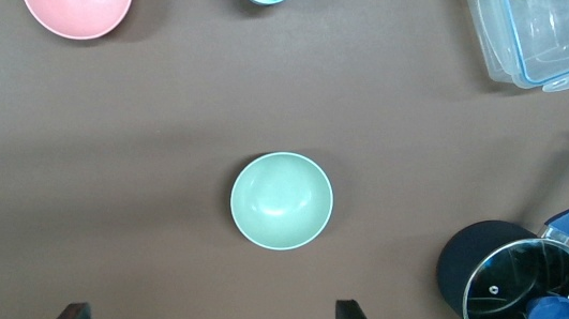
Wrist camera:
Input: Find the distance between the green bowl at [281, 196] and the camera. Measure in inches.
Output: The camera is 23.5 in from the green bowl at [281, 196].
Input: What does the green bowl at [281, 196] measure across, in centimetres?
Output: It measures about 13.9 cm.
